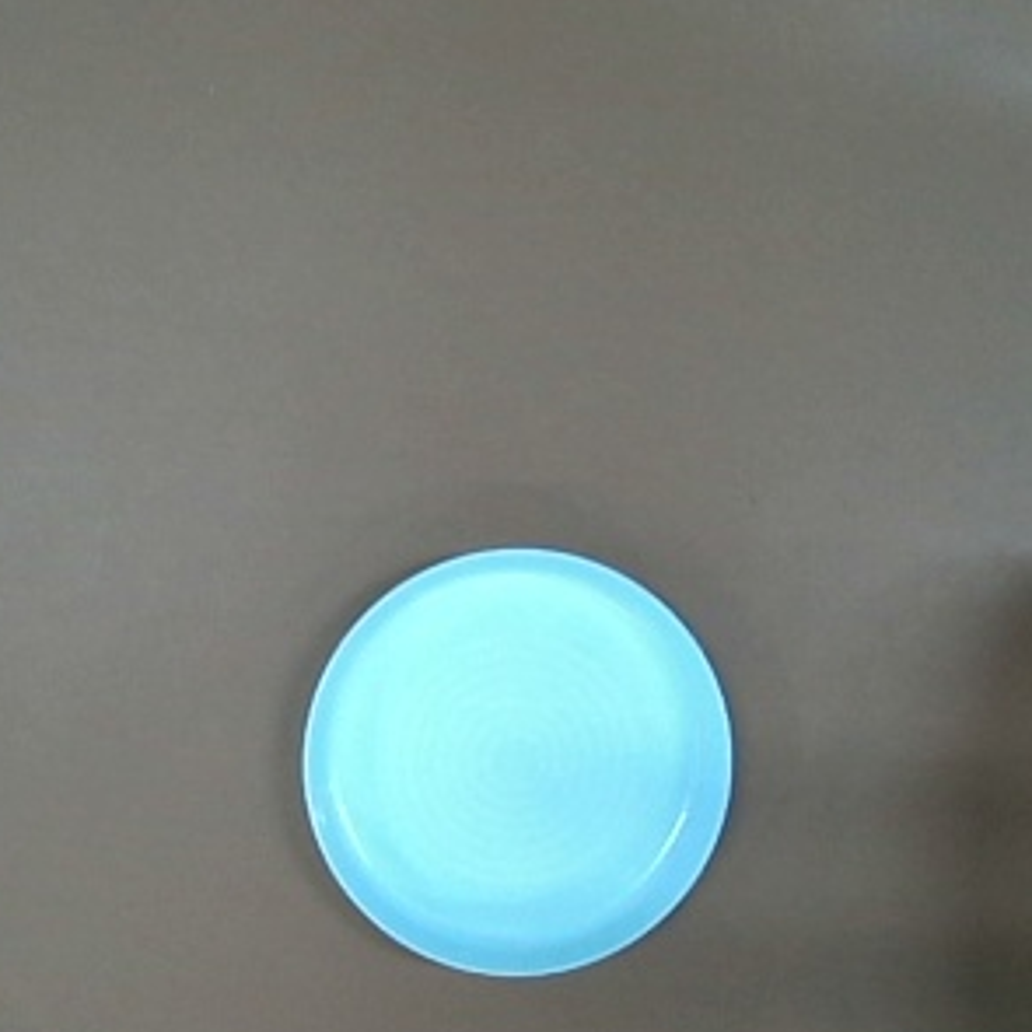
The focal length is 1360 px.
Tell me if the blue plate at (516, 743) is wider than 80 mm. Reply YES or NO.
YES

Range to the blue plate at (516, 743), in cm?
60.1

